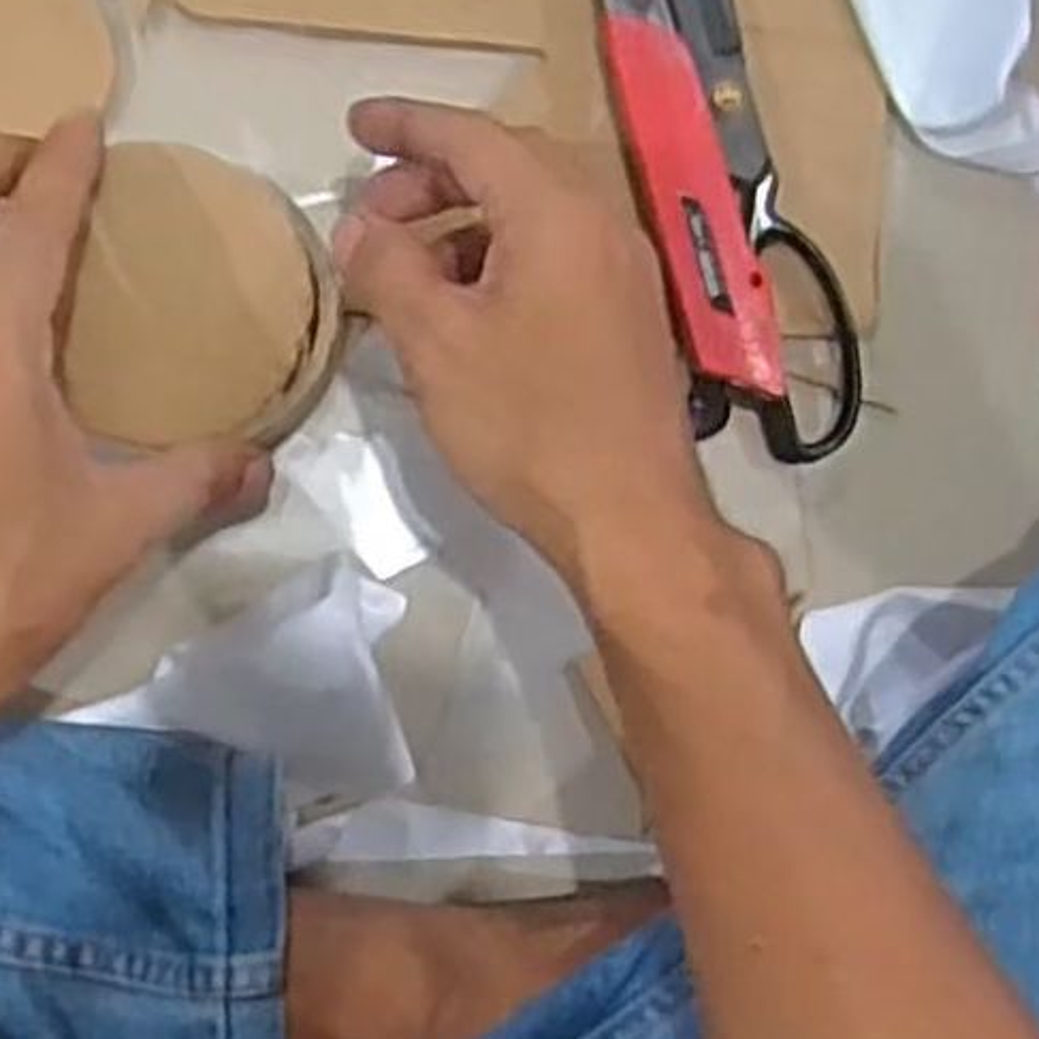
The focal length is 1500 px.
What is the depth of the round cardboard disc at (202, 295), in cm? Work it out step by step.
Opposite edges: (167, 142), (167, 447)
Actual span: about 8.7 cm
Span in the image = 447 - 142 = 305 px
Depth = focal length * actual span / span in the image = 1500 * 8.7 / 305 = 42.8 cm
